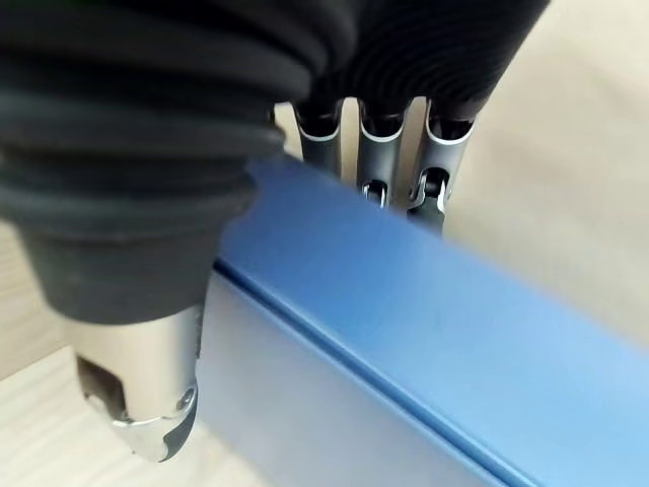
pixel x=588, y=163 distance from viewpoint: 6 inches.
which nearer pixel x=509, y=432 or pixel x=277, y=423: Pixel x=509, y=432.
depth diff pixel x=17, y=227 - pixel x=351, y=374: -1 inch.
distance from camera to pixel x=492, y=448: 3 inches.
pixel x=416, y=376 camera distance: 3 inches.
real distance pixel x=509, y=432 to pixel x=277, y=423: 4 inches.
